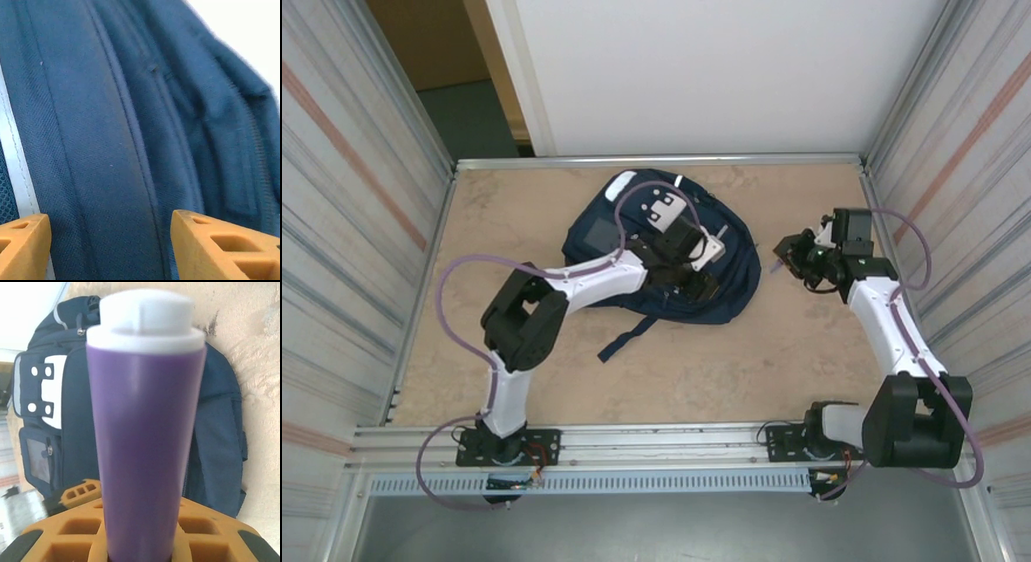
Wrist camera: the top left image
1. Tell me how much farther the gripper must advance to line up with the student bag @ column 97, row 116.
Approximately 0.9 in.
